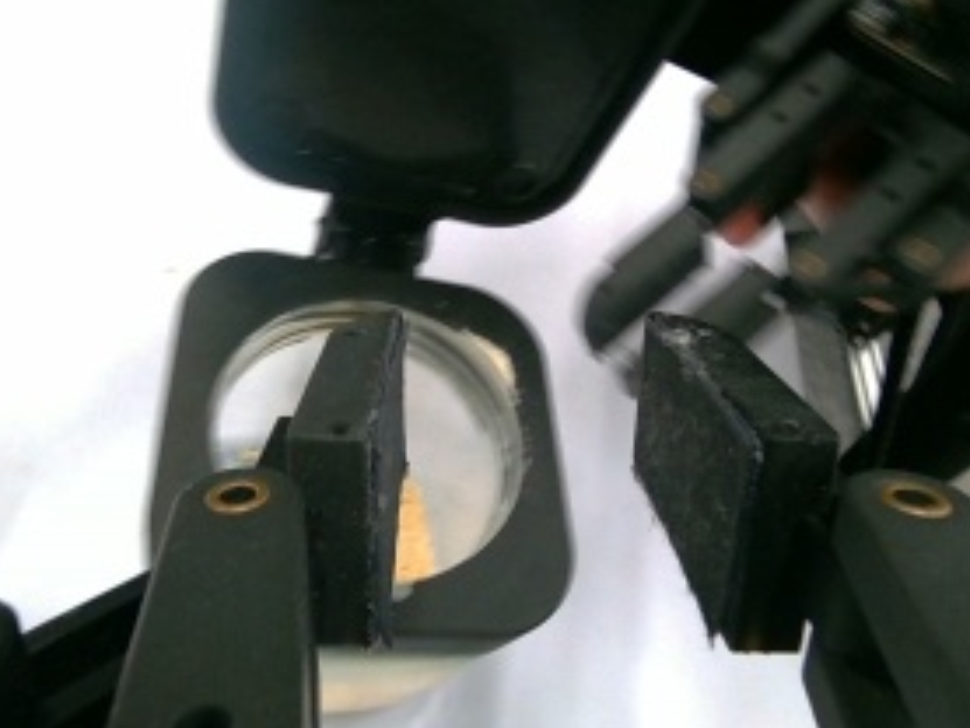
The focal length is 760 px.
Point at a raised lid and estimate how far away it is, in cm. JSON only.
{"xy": [442, 64], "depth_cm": 13.0}
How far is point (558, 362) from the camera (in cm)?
27.3
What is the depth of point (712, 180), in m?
0.187
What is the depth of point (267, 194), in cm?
26.8
